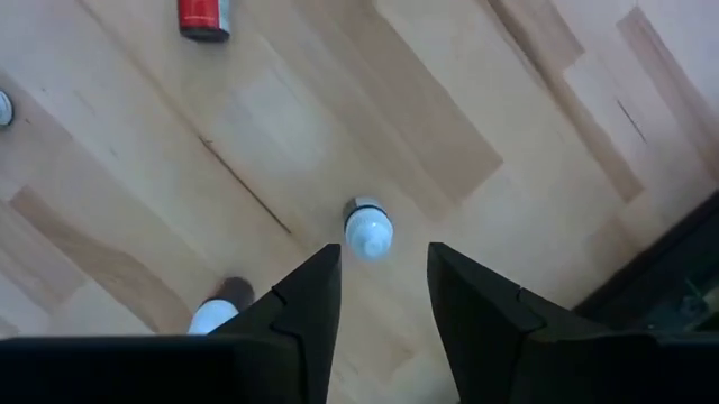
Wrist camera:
(1) How far ahead of the fingertips, along the approach axis, is the white-capped bottle @ (367, 228)?
A. 1.4 inches
B. 1.0 inches
Solution: B
(2) what sideways move puts the gripper in line with the white-capped bottle @ (367, 228)? Measure in inches.
Solution: Left 0.3 inches
